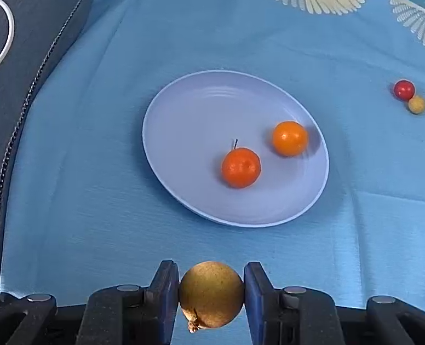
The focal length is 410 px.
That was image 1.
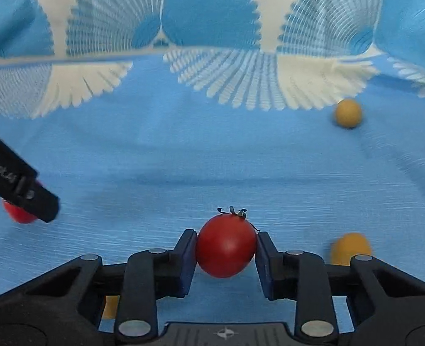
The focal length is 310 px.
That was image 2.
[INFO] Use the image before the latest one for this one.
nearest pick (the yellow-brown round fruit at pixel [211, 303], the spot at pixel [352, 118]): The yellow-brown round fruit at pixel [211, 303].
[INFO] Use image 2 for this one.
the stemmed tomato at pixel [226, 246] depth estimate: 0.122 meters.
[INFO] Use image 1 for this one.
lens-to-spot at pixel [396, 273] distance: 0.379 meters.
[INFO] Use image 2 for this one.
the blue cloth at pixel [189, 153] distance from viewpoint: 0.245 meters.
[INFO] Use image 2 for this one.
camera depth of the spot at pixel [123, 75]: 0.344 meters.
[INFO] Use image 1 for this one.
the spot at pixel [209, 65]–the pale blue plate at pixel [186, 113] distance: 0.093 meters.
